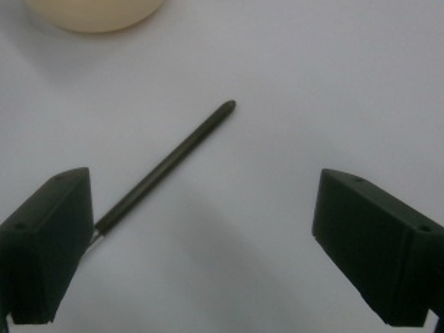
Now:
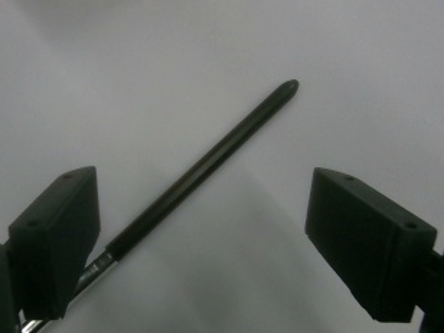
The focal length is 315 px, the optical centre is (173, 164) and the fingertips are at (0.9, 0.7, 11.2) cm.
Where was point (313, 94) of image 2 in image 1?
[249, 109]
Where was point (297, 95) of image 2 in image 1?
[236, 111]
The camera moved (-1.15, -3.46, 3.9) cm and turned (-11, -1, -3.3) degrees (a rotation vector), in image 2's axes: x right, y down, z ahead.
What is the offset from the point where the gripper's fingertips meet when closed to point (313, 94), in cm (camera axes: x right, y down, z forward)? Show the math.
Same point in image 1: (249, 109)
Lens distortion: small
Corrected for the turn = (249, 109) rotated by (11, 1, 3.3) degrees = (264, 48)
Parallax in x = 264 − 313 = -49 px
Pixels from centre = 264 − 173 = 91 px
Depth = (focal length × move right − pixels from centre × move ahead) / parallax = (315 × (-1.15) − 91 × 3.9) / (-49) = (-362.25 − 354.9) / (-49) = -717.15 / (-49) = 14.6 cm
Right of the camera = (x − centre x) × depth / focal length = (313 − 173) × 14.6 / 315 = 6.5 cm
Down from the camera = (y − centre y) × depth / focal length = (94 − 164) × 14.6 / 315 = -3.2 cm
Offset = (right, down, depth) − fingertips = (6.5, -3.2, 14.6) − (0.9, 0.7, 11.2) = (5.6, -3.9, 3.4) cm
Between the fingers? no
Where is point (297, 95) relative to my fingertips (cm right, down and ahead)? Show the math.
Same point in image 1: (236, 111)
Lens distortion: small
Corrected for the turn = (236, 111) rotated by (11, 1, 3.3) degrees = (250, 50)
Parallax in x = 250 − 297 = -47 px
Pixels from centre = 250 − 173 = 77 px
Depth = (focal length × move right − pixels from centre × move ahead) / parallax = (315 × (-1.15) − 77 × 3.9) / (-47) = (-362.25 − 300.3) / (-47) = -662.55 / (-47) = 14.1 cm
Right of the camera = (x − centre x) × depth / focal length = (297 − 173) × 14.1 / 315 = 5.6 cm
Down from the camera = (y − centre y) × depth / focal length = (95 − 164) × 14.1 / 315 = -3.1 cm
Offset = (right, down, depth) − fingertips = (5.6, -3.1, 14.1) − (0.9, 0.7, 11.2) = (4.7, -3.8, 2.9) cm
Between the fingers? no
